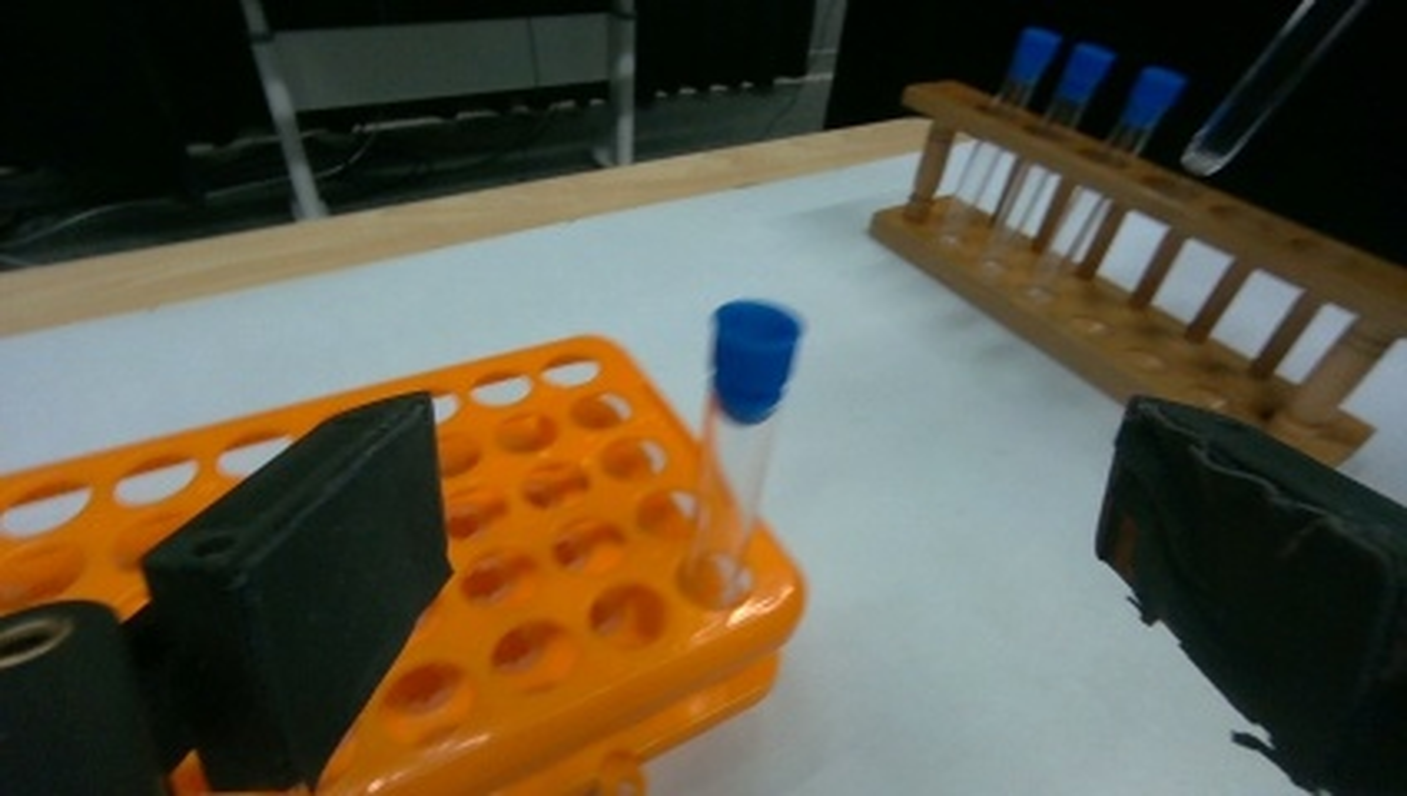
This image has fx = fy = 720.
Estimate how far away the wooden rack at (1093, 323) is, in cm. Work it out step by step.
Real span ≈ 21.4 cm
Edges: (913, 189), (1367, 377)
Span in pixels = √((1367 - 913)² + (377 - 189)²) = 491 px
Depth = focal length × real span / span in pixels = 720 × 21.4 / 491 = 31.4 cm
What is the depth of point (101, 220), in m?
1.53
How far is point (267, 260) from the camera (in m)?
0.38
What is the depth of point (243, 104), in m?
1.78
